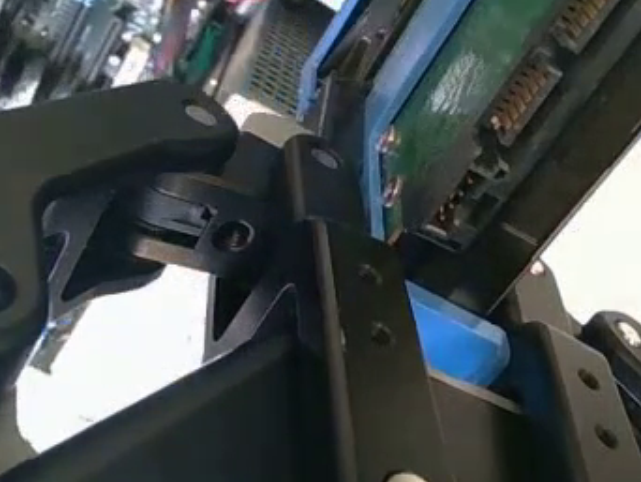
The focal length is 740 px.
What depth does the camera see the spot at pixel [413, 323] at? Approximately 86 mm.
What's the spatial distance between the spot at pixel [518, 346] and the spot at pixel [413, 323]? The distance is about 25 mm.
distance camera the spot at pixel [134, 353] It's roughly 407 mm from the lens.
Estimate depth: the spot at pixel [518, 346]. About 103 mm from the camera.
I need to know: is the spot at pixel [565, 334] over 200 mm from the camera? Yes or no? No
